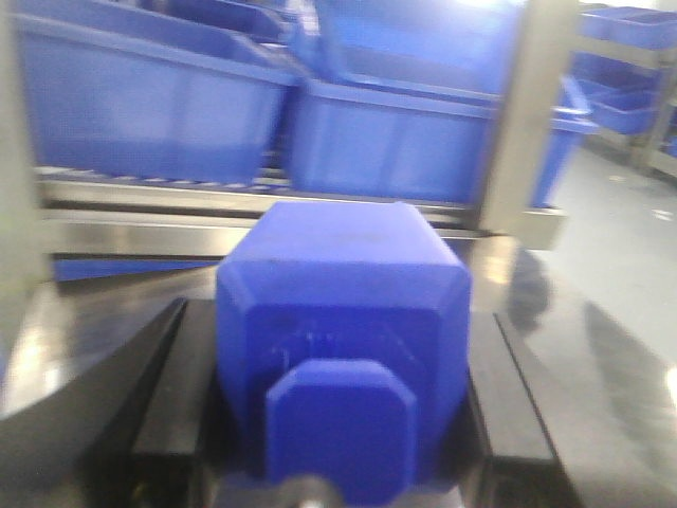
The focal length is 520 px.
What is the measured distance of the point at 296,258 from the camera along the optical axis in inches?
3.50

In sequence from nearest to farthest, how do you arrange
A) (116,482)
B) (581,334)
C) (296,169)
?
1. (116,482)
2. (581,334)
3. (296,169)

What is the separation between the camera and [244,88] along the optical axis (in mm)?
666

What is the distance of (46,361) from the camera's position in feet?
1.479

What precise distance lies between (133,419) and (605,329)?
0.626 meters

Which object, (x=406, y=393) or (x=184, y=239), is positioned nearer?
(x=406, y=393)

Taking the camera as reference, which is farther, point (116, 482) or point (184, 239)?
point (184, 239)

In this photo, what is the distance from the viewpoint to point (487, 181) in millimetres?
743

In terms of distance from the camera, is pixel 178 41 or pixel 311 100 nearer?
pixel 311 100

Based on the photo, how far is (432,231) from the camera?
10.7cm

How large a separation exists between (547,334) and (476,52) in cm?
56.8

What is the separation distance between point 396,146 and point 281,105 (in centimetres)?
16.7

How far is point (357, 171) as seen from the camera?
73.8cm

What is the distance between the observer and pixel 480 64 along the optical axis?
3.062ft

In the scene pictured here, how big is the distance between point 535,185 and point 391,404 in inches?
31.52

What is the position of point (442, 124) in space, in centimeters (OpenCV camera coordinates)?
(16.1, -14.8, 72.5)

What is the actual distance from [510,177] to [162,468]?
738mm

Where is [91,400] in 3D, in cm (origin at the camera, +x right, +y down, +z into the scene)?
(-3.4, 2.4, 7.6)

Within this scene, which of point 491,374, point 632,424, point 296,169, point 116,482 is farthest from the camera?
point 296,169

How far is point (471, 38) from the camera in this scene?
93.3cm

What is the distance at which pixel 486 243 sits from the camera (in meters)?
0.750

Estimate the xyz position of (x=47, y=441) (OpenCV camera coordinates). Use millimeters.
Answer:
(-35, 26, 65)
